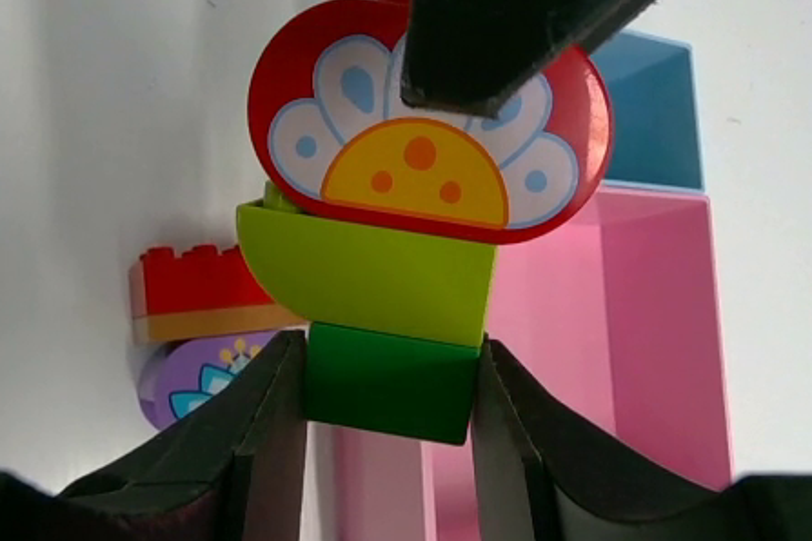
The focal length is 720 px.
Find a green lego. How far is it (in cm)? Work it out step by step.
Position in the image: (389, 383)
Edge pixels: (381, 431), (395, 336)
Size in pixels = √((395 - 381)² + (431 - 336)²) = 96 px
Physical size ≈ 1.8 cm
Depth = focal length × physical size / size in pixels = 720 × 1.8 / 96 = 13.5 cm
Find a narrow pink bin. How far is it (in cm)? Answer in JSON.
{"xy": [607, 302], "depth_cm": 38.6}
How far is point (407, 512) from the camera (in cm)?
24.8
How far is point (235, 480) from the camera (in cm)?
7.8
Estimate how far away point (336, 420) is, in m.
0.133
